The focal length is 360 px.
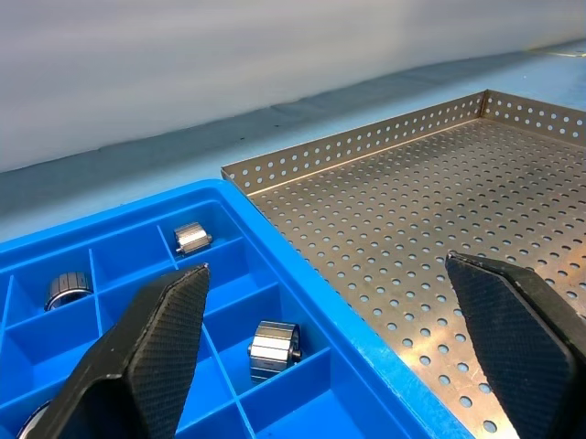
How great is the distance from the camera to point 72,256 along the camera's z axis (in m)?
0.261

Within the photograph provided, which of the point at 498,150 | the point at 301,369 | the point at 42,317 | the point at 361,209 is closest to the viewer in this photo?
the point at 301,369

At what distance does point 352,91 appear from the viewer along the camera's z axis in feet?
2.187

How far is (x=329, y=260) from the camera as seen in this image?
0.295 meters

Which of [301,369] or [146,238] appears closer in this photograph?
[301,369]

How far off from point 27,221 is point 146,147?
0.195 metres

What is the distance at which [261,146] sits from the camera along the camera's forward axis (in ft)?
1.663

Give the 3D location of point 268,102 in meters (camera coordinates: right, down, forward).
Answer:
(-0.042, -0.210, 0.637)

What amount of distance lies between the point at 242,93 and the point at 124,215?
1.310 ft

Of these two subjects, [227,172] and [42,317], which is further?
[227,172]

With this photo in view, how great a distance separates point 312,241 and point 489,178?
20.9 centimetres

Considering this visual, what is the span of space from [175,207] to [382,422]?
212mm

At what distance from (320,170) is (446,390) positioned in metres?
0.282

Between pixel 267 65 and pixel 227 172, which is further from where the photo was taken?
pixel 267 65

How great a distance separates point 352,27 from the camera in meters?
0.640

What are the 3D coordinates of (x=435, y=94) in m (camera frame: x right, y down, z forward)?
(0.253, -0.226, 0.635)

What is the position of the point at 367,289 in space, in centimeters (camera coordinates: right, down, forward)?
(5.5, 5.0, 26.7)

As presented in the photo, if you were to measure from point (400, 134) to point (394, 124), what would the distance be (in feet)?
0.056

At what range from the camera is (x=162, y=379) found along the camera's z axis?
0.234 ft

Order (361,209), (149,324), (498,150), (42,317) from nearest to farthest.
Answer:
1. (149,324)
2. (42,317)
3. (361,209)
4. (498,150)

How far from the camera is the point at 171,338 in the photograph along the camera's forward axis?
0.250ft

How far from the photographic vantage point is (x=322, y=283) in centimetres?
19.6

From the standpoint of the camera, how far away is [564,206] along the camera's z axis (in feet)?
1.073
